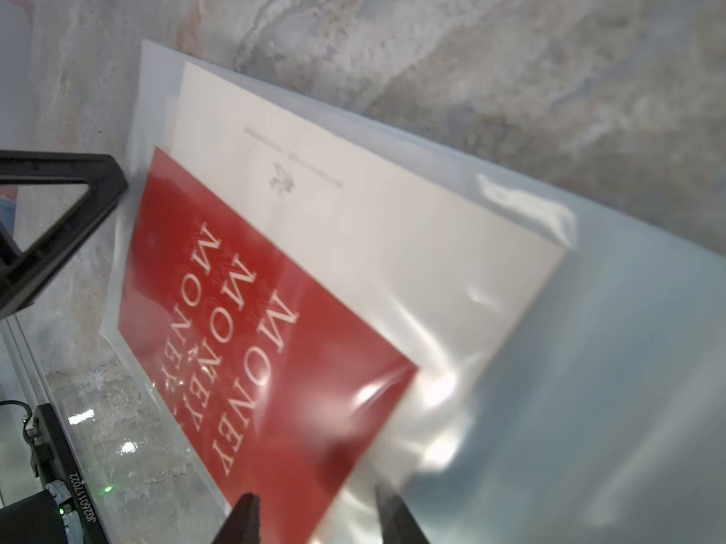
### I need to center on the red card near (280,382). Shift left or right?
left

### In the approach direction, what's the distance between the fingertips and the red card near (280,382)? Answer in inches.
1.3

